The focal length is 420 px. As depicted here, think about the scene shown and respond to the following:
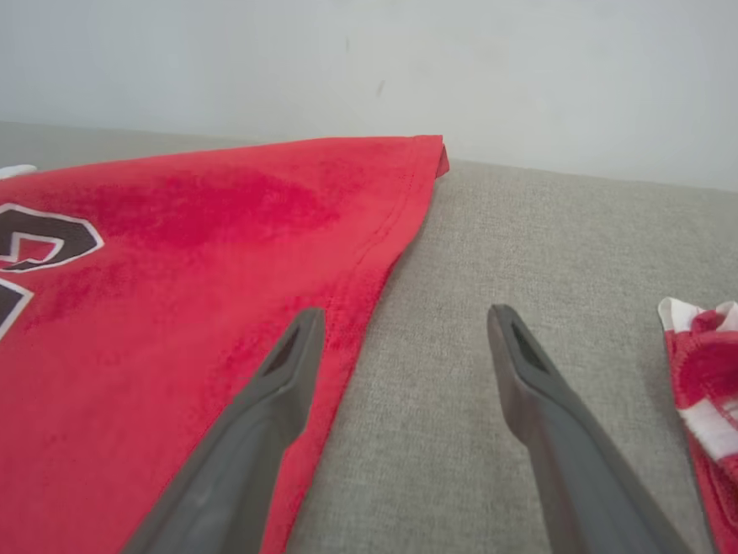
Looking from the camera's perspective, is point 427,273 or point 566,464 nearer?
point 566,464

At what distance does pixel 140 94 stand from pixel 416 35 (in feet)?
1.077

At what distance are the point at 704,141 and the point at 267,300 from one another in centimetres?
42.5

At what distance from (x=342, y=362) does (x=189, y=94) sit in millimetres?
456

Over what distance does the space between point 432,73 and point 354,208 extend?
241 mm

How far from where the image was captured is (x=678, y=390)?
0.124 m

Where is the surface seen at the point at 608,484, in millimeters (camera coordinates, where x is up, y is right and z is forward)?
(-32, 37, 57)

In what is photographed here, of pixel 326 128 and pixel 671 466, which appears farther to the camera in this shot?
pixel 326 128

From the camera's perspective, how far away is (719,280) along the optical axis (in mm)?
189

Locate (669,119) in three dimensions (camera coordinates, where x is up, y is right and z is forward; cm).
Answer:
(14.8, 27.9, 36.2)

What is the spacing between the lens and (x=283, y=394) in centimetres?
8.6

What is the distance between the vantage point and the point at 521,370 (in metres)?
0.084

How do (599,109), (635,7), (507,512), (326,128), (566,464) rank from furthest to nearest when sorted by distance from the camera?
1. (326,128)
2. (599,109)
3. (635,7)
4. (507,512)
5. (566,464)

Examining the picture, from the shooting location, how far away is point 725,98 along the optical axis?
33.6 cm

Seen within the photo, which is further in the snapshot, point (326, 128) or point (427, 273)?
point (326, 128)

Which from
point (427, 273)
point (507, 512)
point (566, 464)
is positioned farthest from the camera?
point (427, 273)

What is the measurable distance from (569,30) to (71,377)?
420 mm

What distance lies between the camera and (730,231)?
0.226 meters

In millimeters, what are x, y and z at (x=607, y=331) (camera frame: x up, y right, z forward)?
(-23, 102, 165)

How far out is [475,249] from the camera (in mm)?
208

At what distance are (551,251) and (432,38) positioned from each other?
0.906 ft

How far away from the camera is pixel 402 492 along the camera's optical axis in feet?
0.402

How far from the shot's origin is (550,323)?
6.67 inches
